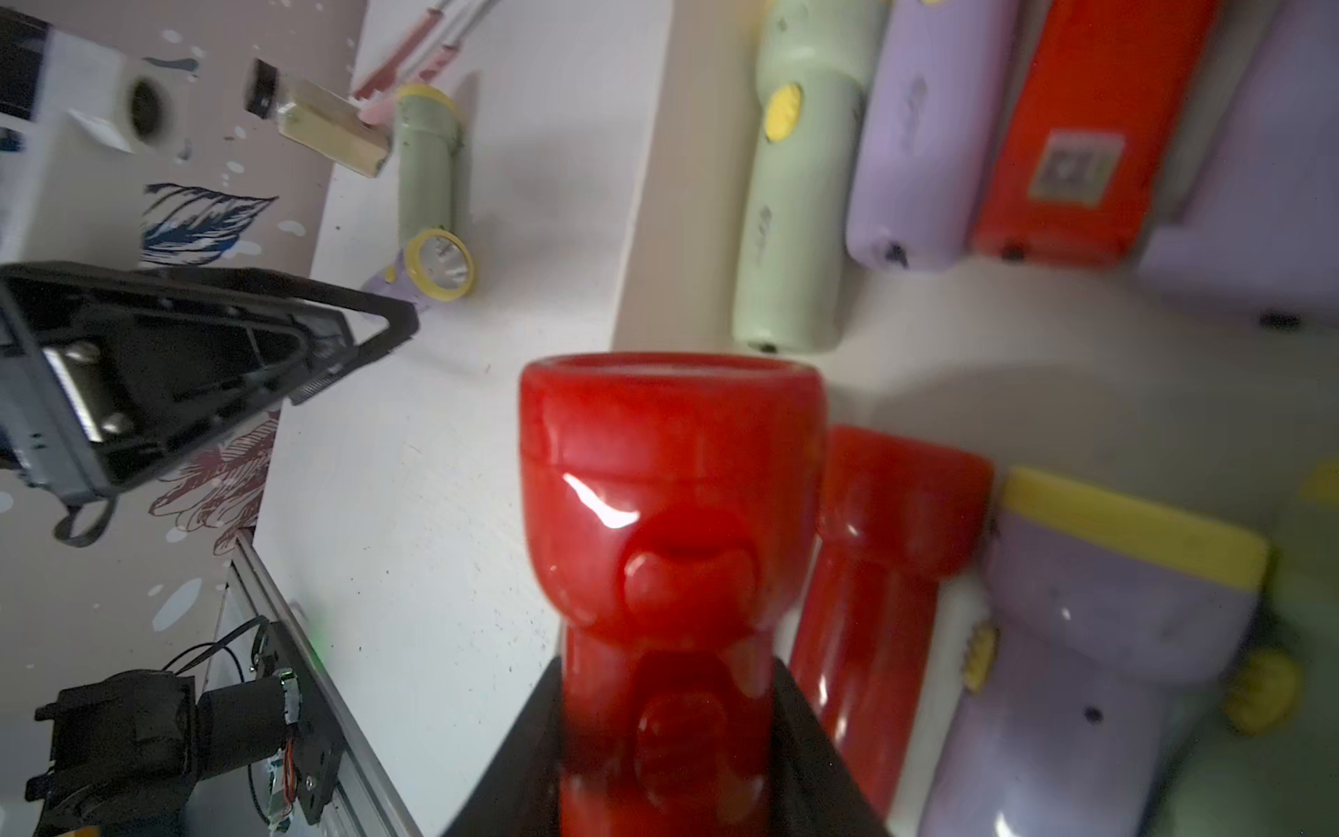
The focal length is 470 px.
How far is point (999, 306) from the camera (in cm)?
15.0
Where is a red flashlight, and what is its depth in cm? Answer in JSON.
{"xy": [675, 522], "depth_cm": 6.0}
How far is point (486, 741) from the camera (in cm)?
27.9
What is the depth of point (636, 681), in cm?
6.4
